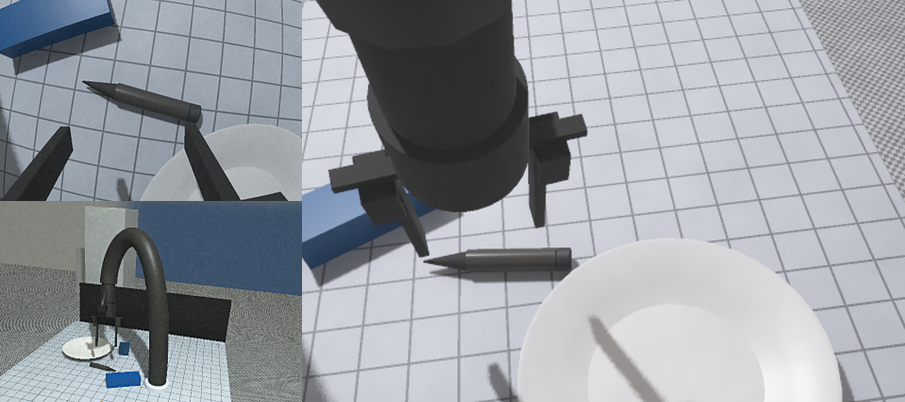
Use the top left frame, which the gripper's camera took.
gripper lateral delta to the block at (52, 16) ... left: 3 inches
gripper lateral delta to the plate ... right: 5 inches
required lateral move for the marker ... right
TCP advance needed to reach the plate ... 2 inches
approach-axis distance from the jaw tips to the block at (52, 16) ... 3 inches
